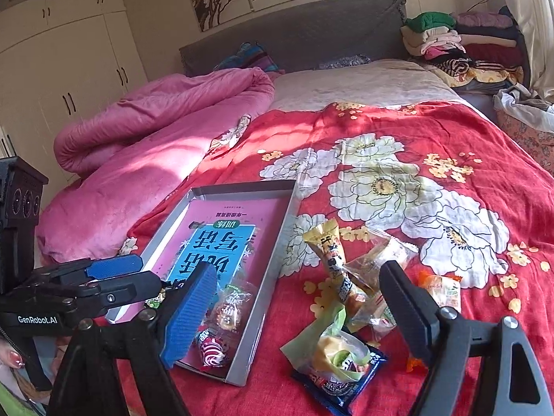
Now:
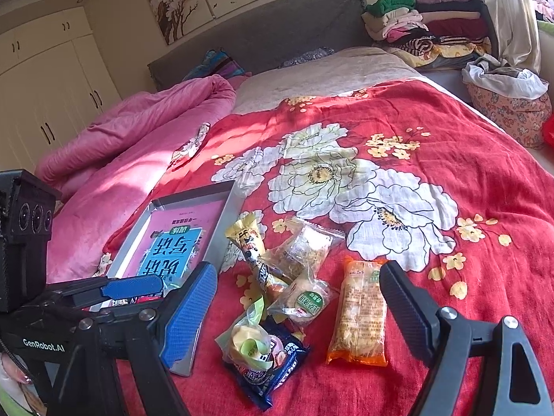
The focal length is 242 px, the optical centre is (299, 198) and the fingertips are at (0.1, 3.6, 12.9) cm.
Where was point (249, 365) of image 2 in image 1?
[334, 376]
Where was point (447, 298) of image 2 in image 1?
[506, 312]
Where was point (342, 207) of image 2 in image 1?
[413, 222]
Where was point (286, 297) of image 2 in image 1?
[372, 308]
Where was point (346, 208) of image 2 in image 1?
[417, 224]
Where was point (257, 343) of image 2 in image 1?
[350, 355]
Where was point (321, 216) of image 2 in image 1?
[392, 228]
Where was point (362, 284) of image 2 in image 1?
[441, 298]
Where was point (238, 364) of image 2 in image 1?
[317, 375]
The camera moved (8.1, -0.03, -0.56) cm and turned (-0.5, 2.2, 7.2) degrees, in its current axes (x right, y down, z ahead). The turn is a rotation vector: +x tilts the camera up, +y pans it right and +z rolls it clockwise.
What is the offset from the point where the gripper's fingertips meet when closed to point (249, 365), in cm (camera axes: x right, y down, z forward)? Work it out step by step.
Match in image 1: (334, 376)
Lens distortion: too large to triangulate
Depth by eye ≈ 15.4 cm
Right of the camera ≈ -3.9 cm
Down from the camera ≈ 13.1 cm
Offset = (right, down, depth) - fingertips = (-3.9, 13.1, 15.4) - (0.1, 3.6, 12.9) = (-4.0, 9.5, 2.5) cm
Is that point where the fingertips would close? no
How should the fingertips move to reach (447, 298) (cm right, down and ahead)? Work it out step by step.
Match in image 1: (506, 312)
Lens distortion: too large to triangulate
Depth by eye ≈ 16.0 cm
Right of the camera ≈ 12.3 cm
Down from the camera ≈ 8.3 cm
Offset = (right, down, depth) - fingertips = (12.3, 8.3, 16.0) - (0.1, 3.6, 12.9) = (12.2, 4.7, 3.1) cm
Is that point where the fingertips would close? no
